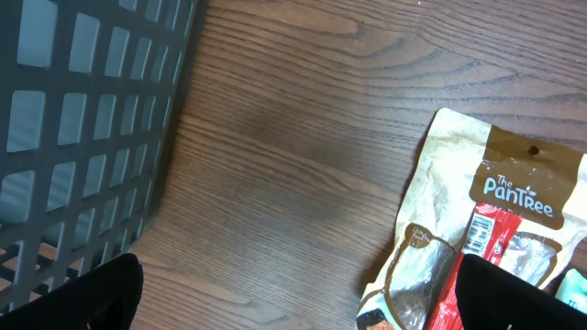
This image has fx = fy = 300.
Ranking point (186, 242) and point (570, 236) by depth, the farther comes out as point (186, 242).
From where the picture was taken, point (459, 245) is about 237 mm away.
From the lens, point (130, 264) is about 88 mm away.
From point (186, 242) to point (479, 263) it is 286 mm.
